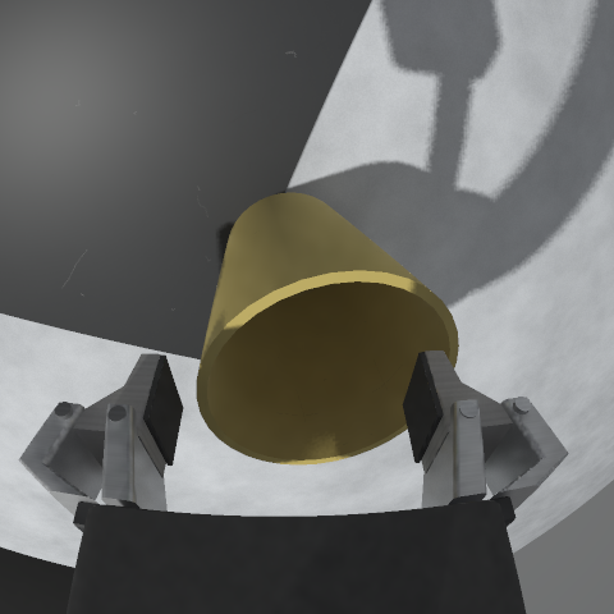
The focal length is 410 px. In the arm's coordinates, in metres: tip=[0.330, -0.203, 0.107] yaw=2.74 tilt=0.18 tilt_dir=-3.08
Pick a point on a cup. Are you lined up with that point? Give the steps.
Cup: pixel (315, 340)
Where the gripper would land: (261, 249)
Error right in the picture: about 0.018 m
Error up in the picture: about -0.030 m
Picture right, in the arm's axes = (cos(yaw), sin(yaw)) = (cos(2.74), sin(2.74)) = (-0.920, 0.391)
Picture up, in the arm's axes = (-sin(yaw), cos(yaw)) = (-0.391, -0.920)
Move = error right * picture right + error up * picture up = 0.018 * (-0.920, 0.391) + (-0.030) * (-0.391, -0.920) = (-0.005, 0.035) m
Goal = tip + move = (0.330, -0.203) + (-0.005, 0.035) = (0.325, -0.168) m
Length of the move = sqrt((-0.005)^2 + 0.035^2) = 0.035 m
Lined up (within 0.02 m)? 0.035 >= 0.02, so no
